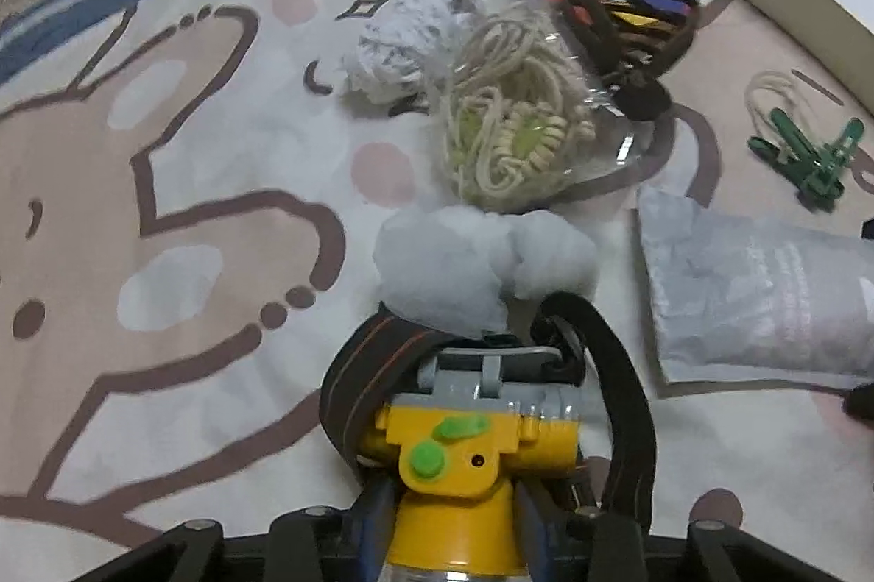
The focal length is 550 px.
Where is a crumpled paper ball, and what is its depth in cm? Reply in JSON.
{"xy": [406, 38], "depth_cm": 23.5}
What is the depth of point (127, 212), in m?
0.258
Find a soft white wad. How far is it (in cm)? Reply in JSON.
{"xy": [480, 266], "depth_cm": 18.0}
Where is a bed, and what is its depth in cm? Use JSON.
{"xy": [90, 237], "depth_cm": 25.3}
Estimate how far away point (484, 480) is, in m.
0.139
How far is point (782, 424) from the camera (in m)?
0.178
